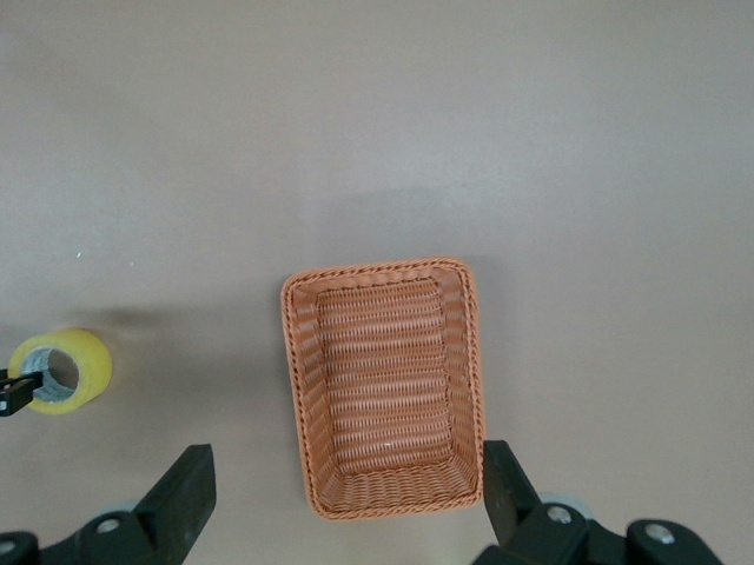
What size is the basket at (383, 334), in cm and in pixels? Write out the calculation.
Actual size ≈ 33.5 cm
Edge pixels: (375, 263), (400, 514)
Apparent size = sqrt((400 - 375)^2 + (514 - 263)^2) = 252 px
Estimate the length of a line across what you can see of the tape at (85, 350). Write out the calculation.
Actual size ≈ 10.4 cm
Edge pixels: (42, 336), (84, 402)
Apparent size = sqrt((84 - 42)^2 + (402 - 336)^2) = 78 px
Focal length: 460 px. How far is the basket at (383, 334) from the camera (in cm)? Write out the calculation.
Depth = focal length * actual size / apparent size = 460 * 33.5 / 252 = 61.2 cm
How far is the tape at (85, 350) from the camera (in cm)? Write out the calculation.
Depth = focal length * actual size / apparent size = 460 * 10.4 / 78 = 61.3 cm
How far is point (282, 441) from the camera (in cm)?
65.4
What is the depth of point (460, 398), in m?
0.616
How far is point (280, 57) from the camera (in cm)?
58.5
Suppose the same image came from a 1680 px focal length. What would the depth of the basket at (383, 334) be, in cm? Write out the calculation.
Depth = focal length * actual size / apparent size = 1680 * 33.5 / 252 = 223.3 cm
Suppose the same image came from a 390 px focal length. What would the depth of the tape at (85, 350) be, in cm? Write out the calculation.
Depth = focal length * actual size / apparent size = 390 * 10.4 / 78 = 52.0 cm
